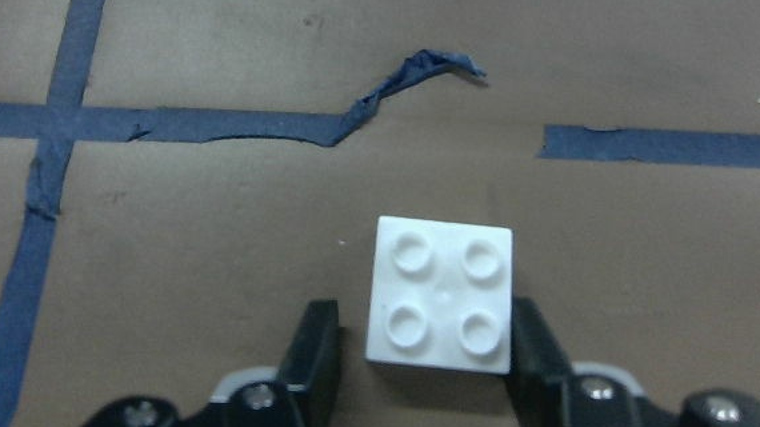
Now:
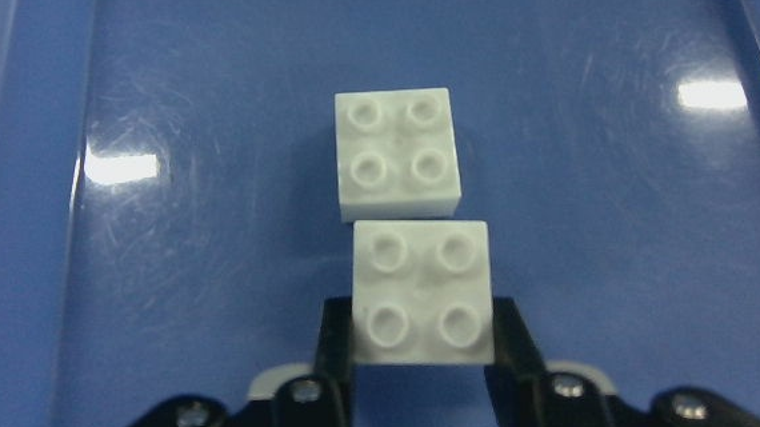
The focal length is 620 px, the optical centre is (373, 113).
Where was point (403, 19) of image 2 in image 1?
out of view
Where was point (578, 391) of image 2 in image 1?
on the gripper
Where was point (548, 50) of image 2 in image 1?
out of view
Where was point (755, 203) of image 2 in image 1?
out of view
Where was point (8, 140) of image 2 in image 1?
out of view
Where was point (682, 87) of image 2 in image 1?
out of view
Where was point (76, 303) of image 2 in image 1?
out of view
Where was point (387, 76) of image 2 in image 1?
out of view
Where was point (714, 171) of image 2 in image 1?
out of view
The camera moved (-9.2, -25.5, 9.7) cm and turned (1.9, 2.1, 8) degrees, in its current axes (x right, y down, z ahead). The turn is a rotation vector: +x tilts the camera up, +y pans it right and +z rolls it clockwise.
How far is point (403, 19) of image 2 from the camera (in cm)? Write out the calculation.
Match in image 1: out of view, so can't triangulate
Estimated depth: about 20.7 cm
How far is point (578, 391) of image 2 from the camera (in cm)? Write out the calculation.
Match in image 1: it moves with the camera, so can't triangulate
Estimated depth: about 11.1 cm
